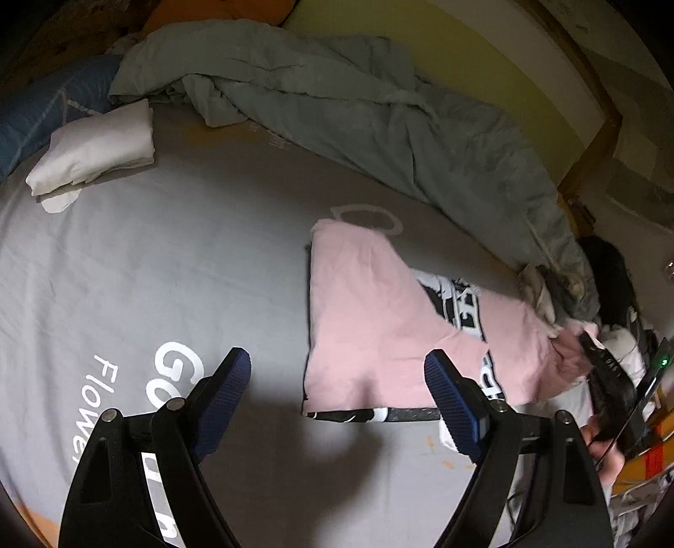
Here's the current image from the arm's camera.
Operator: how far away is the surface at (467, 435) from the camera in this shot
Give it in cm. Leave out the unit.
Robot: 6.4
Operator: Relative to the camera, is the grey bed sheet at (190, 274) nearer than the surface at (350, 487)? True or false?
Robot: False
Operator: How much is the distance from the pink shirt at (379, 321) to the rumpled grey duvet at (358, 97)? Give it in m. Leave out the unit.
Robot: 0.458
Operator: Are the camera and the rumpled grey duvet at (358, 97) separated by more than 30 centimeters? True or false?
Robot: True
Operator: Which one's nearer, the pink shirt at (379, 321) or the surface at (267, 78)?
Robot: pink shirt at (379, 321)
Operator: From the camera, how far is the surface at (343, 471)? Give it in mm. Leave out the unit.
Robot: 147
